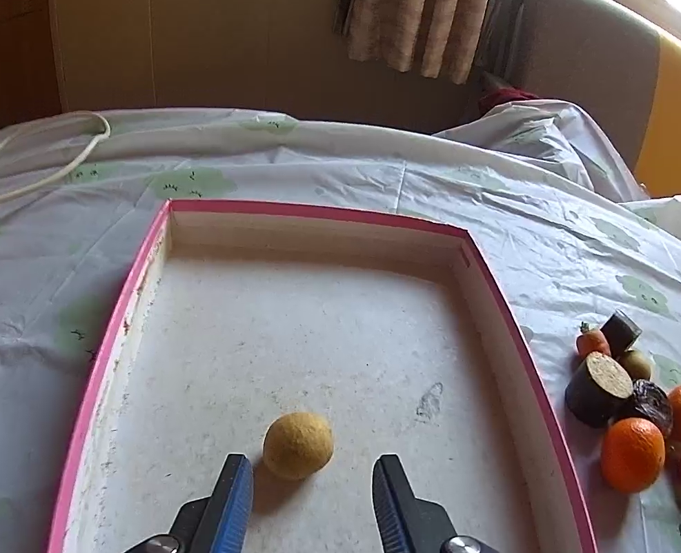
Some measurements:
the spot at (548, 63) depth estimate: 84.1 cm.
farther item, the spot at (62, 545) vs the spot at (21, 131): The spot at (21, 131).
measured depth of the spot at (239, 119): 38.1 cm.
